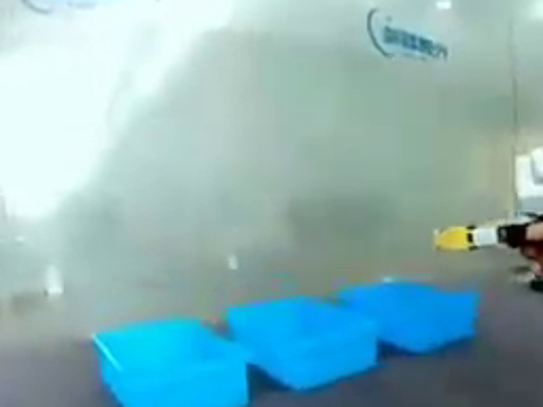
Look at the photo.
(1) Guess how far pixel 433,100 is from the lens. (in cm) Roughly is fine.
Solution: roughly 94 cm
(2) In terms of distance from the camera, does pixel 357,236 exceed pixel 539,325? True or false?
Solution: true
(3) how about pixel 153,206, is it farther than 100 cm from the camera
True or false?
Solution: false
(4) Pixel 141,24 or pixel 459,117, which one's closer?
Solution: pixel 141,24
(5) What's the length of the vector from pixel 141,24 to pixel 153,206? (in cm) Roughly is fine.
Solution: roughly 28 cm
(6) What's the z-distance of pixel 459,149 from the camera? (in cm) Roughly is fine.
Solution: roughly 99 cm
